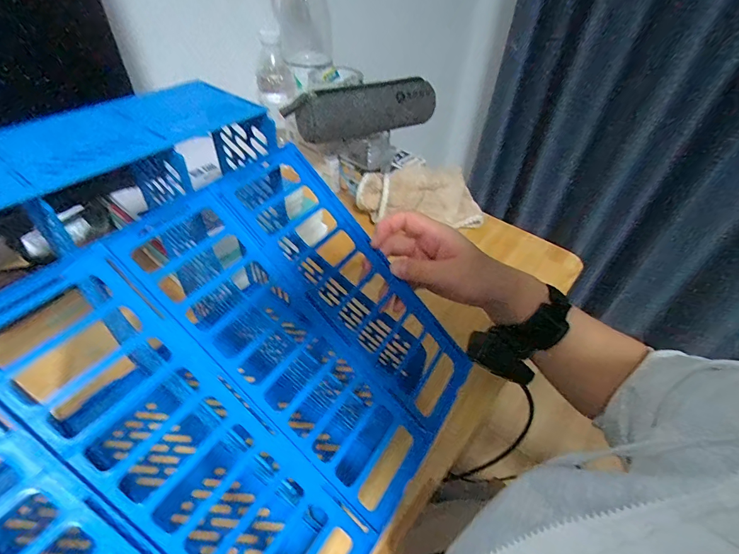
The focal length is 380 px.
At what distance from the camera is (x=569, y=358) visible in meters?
0.37

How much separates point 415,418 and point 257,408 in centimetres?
12.5

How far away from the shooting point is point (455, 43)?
126.7cm

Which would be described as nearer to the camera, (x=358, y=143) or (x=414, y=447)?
(x=414, y=447)

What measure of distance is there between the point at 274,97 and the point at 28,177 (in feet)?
1.66

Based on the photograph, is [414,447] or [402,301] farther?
[402,301]

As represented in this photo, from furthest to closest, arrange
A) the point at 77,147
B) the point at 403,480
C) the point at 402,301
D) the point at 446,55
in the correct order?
the point at 446,55 > the point at 402,301 > the point at 403,480 > the point at 77,147

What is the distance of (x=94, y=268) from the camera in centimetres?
21.3

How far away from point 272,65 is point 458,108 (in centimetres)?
112.2

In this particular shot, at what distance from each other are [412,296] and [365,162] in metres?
0.32

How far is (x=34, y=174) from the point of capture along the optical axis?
8.53 inches

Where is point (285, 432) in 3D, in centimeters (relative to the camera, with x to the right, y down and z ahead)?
(-5.3, 9.9, 24.3)

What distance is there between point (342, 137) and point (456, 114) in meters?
1.20

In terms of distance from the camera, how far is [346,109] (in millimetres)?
525

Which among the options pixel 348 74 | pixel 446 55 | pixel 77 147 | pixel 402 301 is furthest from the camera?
pixel 446 55

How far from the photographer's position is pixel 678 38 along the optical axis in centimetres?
32.4

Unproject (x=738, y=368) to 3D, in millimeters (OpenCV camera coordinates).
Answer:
(263, 65, 273)

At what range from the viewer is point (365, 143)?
567 mm

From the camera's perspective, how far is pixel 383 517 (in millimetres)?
264

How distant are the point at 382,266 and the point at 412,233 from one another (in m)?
0.04

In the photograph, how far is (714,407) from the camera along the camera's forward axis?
22.2 centimetres

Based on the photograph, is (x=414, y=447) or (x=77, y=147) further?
(x=414, y=447)

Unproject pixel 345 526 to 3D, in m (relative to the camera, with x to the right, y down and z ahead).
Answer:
(-0.015, 0.163, 0.249)
